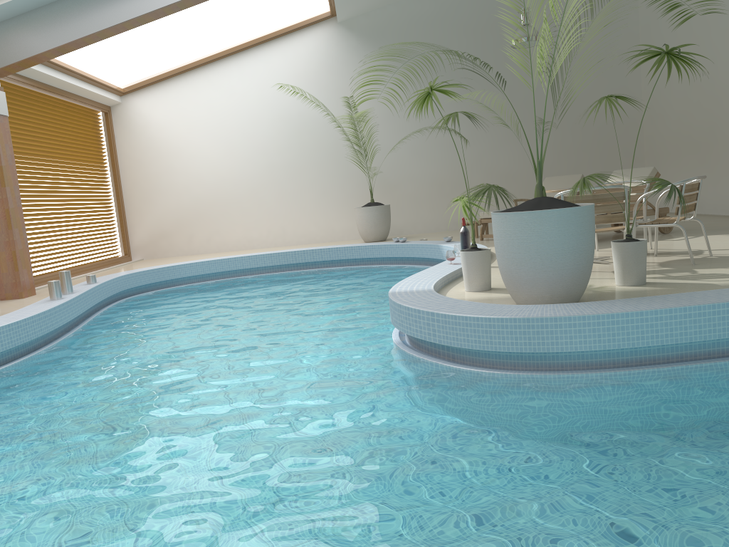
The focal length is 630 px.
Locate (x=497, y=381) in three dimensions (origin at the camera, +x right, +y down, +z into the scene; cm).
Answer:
(74, 60, 352)

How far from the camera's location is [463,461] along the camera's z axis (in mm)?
2529

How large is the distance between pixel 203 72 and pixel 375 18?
344cm

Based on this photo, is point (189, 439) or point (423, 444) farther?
point (189, 439)

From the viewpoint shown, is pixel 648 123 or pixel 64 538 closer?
pixel 64 538

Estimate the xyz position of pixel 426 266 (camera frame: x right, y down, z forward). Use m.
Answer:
(0.89, -0.10, 9.13)

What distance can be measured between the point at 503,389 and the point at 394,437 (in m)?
0.81

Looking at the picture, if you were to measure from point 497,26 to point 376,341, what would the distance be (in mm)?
9248

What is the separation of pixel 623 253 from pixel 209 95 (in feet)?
31.5

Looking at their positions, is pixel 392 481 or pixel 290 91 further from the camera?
pixel 290 91

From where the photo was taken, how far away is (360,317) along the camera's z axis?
577 cm

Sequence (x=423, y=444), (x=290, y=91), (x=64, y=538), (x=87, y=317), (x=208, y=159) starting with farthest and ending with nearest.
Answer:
(x=208, y=159) > (x=290, y=91) > (x=87, y=317) > (x=423, y=444) > (x=64, y=538)

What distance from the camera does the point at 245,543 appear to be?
2068 mm

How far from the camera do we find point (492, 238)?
973 cm

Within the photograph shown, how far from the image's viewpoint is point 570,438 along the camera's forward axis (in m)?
2.66

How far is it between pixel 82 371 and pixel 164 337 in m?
1.07

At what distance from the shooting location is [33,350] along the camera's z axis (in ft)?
18.6

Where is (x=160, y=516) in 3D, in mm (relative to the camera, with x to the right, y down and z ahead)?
(-746, 889, 2309)

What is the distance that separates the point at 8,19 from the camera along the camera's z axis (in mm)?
7218

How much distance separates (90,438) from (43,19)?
5.93 m

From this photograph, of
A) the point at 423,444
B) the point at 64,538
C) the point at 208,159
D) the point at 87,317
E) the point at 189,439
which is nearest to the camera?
the point at 64,538

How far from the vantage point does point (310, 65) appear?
12.1 metres

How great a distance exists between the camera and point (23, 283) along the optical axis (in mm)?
7635
